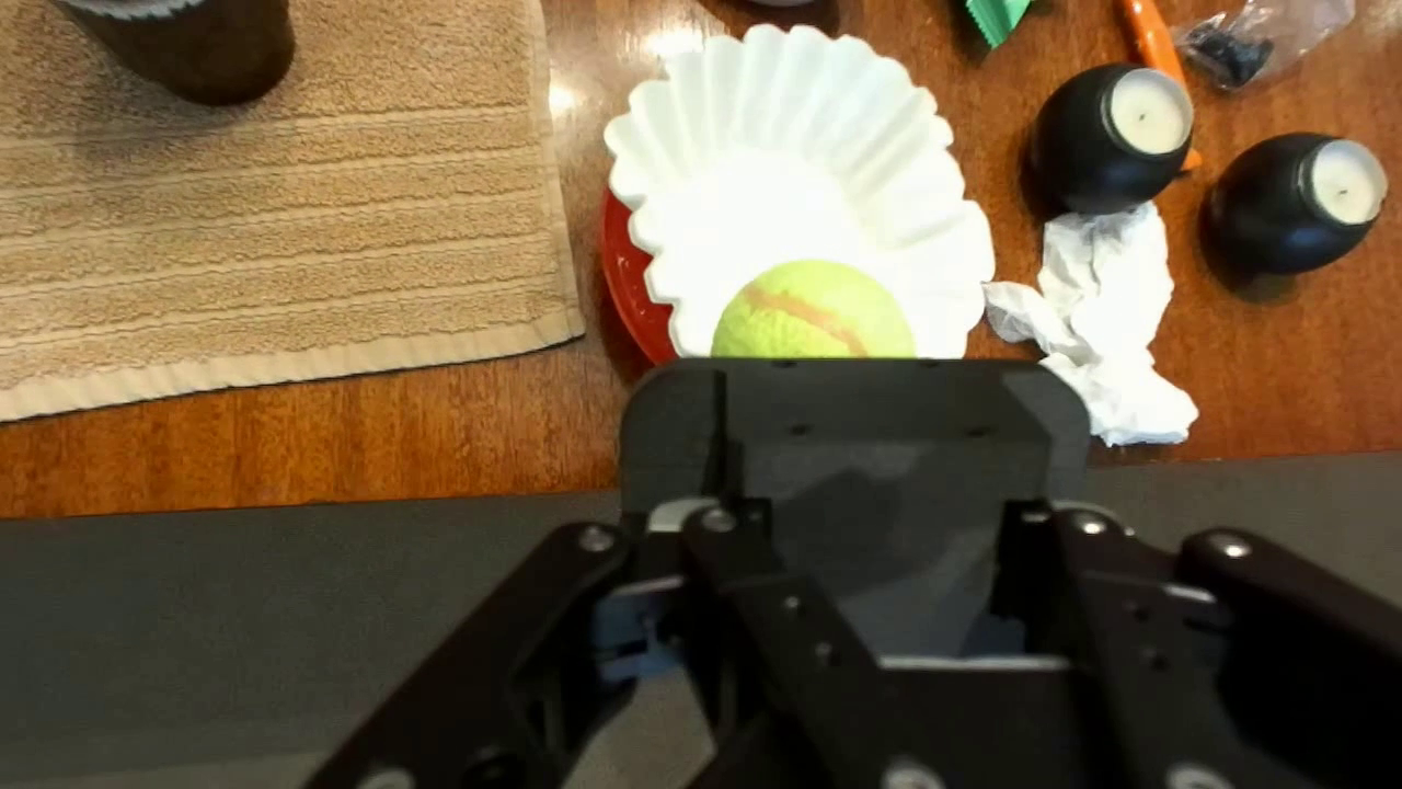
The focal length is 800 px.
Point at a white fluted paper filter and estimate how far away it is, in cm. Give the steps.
Position in the image: (789, 132)
Edge pixels: (610, 189), (963, 192)
Size in the image = √((963 − 610)² + (192 − 189)²) = 353 px
True size ≈ 13.1 cm
Distance = focal length × true size ÷ size in the image = 800 × 13.1 ÷ 353 = 29.7 cm
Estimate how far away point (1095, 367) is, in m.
0.362
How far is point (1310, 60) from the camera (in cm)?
44.4
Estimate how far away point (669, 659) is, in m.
0.121
